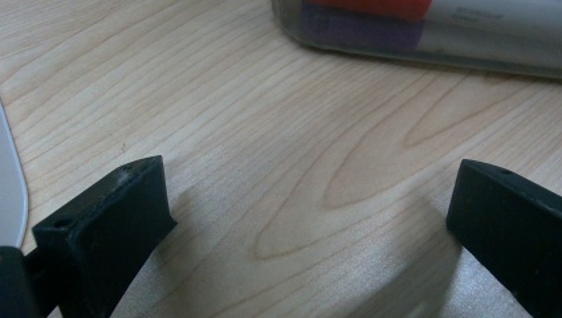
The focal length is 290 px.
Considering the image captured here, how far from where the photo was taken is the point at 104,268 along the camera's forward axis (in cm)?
6.1

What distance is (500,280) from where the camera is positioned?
0.069 metres

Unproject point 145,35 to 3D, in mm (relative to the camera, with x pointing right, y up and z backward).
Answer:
(-63, 58, -133)

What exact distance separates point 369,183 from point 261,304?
0.054 m

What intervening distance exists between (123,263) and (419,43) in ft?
0.415

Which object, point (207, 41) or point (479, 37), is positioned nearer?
point (479, 37)

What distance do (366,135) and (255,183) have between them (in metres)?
0.047

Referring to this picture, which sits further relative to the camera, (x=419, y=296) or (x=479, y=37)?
(x=479, y=37)

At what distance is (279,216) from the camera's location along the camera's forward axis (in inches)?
3.86

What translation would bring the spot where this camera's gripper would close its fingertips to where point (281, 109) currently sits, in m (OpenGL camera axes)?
(-0.009, 0.028, -0.002)

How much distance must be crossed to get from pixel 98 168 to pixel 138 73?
4.5 cm

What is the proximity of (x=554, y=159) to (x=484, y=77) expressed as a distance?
42mm

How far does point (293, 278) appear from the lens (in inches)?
3.54

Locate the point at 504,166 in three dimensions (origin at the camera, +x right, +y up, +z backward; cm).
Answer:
(8.3, -0.3, -10.6)

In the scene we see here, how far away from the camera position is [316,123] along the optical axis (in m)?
0.113

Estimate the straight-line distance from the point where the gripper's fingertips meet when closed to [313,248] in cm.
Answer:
2.9

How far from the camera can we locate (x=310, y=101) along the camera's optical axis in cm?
11.8

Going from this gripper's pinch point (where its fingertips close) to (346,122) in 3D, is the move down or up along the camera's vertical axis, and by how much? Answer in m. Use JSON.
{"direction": "up", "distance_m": 0.022}

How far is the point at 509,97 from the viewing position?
119 mm

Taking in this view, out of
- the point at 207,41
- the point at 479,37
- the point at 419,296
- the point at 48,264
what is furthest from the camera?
the point at 207,41

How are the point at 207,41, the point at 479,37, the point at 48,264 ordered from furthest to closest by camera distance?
the point at 207,41 > the point at 479,37 > the point at 48,264

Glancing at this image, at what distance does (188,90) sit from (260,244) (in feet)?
0.228

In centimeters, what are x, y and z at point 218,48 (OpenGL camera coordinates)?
(-2.8, 5.0, -12.9)

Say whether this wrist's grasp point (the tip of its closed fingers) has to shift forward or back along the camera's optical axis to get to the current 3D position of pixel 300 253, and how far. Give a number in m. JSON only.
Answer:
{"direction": "back", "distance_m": 0.021}

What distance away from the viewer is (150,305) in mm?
87

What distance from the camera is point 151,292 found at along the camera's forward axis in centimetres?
8.8
